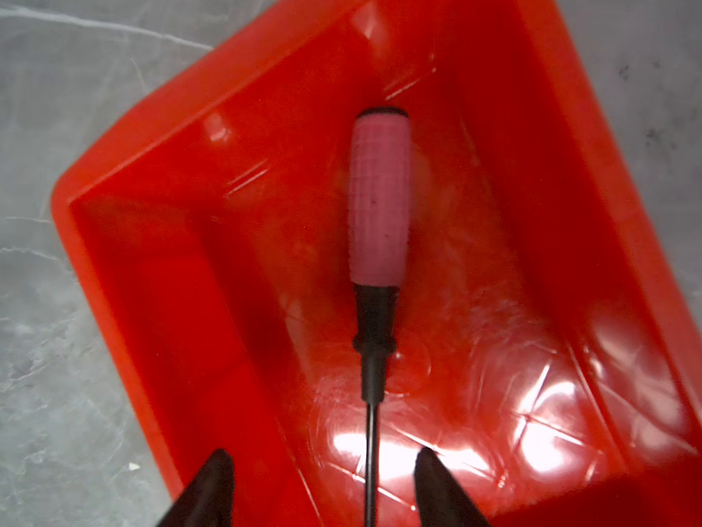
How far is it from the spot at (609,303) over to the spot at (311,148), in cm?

about 10.3 cm

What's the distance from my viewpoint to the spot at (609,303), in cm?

about 8.9 cm

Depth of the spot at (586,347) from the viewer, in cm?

about 11.9 cm

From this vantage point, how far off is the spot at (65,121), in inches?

about 6.2 in

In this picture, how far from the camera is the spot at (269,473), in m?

about 0.126 m

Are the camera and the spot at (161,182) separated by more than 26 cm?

no

